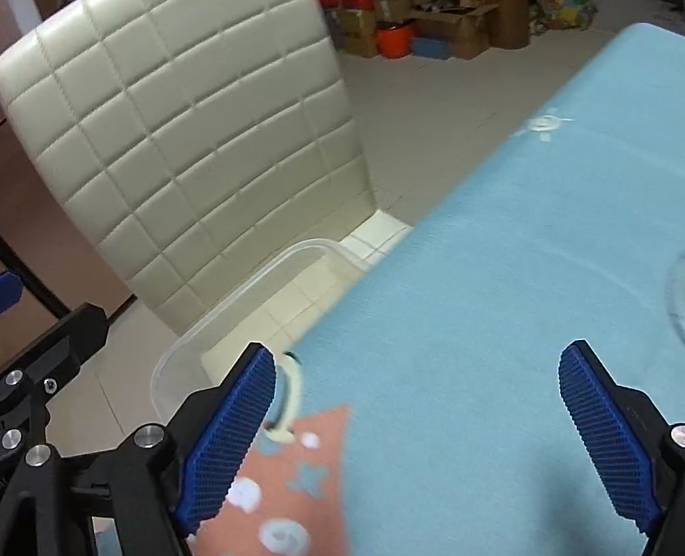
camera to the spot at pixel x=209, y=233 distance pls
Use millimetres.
I'd say 549 mm.
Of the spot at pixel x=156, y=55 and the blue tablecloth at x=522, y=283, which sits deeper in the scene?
I think the spot at pixel x=156, y=55.
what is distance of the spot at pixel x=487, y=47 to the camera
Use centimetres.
The camera is 194.5 cm from the spot at pixel x=487, y=47.
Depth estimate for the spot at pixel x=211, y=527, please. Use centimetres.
That's 17.3 cm.
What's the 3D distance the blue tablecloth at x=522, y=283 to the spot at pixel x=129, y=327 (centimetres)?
My estimate is 147.2 cm.
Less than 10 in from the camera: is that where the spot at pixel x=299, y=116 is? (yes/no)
No
